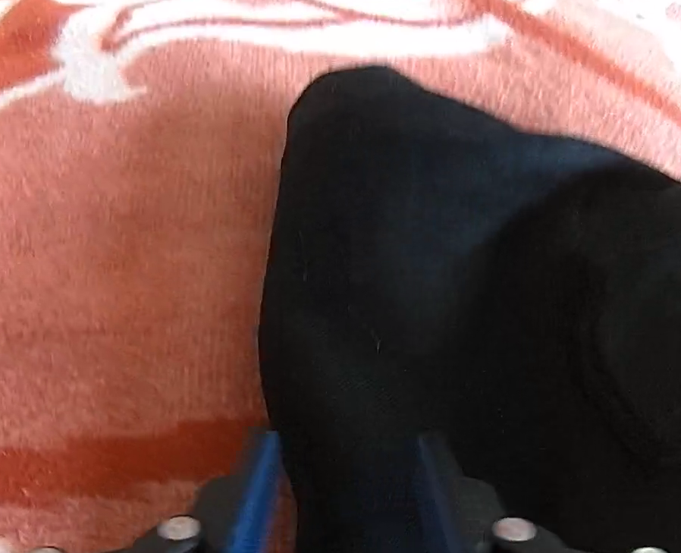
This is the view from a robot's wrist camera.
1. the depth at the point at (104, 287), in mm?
approximately 187 millimetres
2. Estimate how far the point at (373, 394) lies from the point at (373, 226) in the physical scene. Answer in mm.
approximately 60 millimetres
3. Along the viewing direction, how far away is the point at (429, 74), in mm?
approximately 292 millimetres
